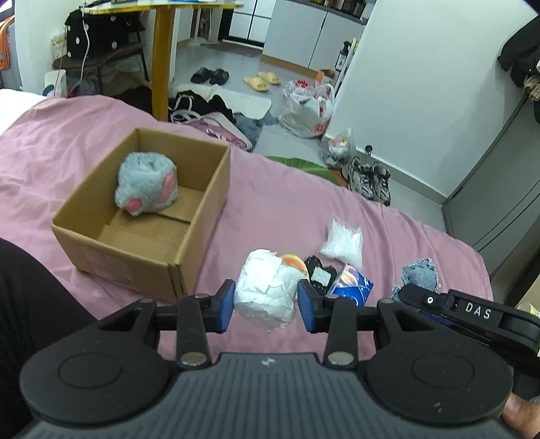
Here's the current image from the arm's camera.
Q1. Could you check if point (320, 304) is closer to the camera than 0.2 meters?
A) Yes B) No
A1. A)

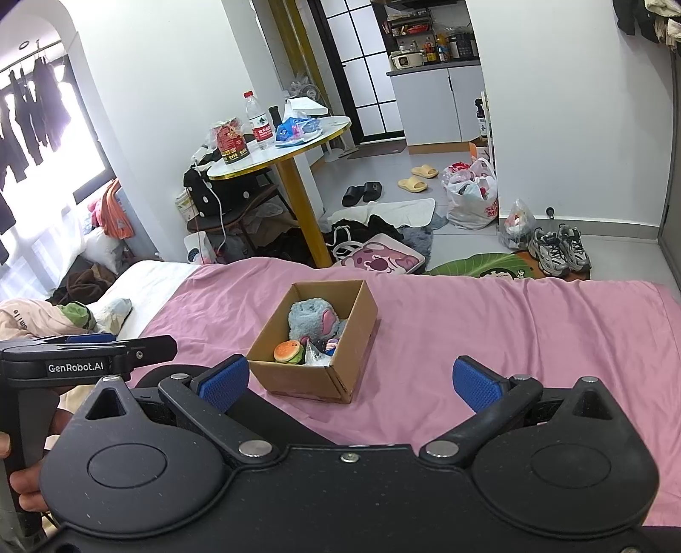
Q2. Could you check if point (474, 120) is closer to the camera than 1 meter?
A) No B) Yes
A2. A)

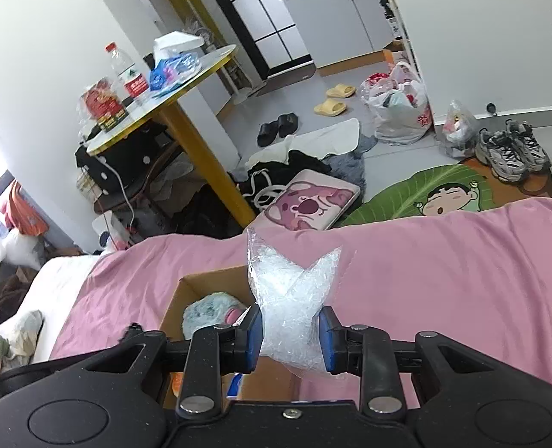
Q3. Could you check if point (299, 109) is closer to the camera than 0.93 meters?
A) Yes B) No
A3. B)

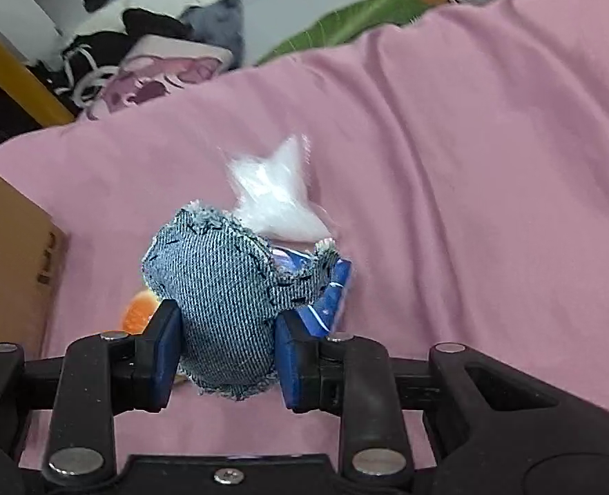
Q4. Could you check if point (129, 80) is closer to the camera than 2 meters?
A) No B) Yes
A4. B)

